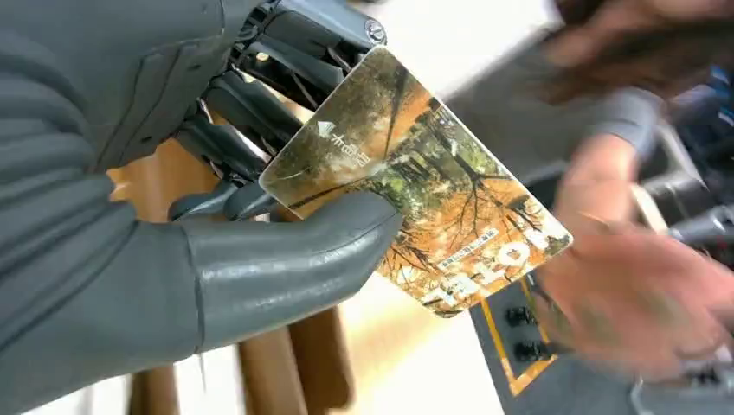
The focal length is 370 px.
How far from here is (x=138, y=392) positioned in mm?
181

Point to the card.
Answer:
(424, 199)
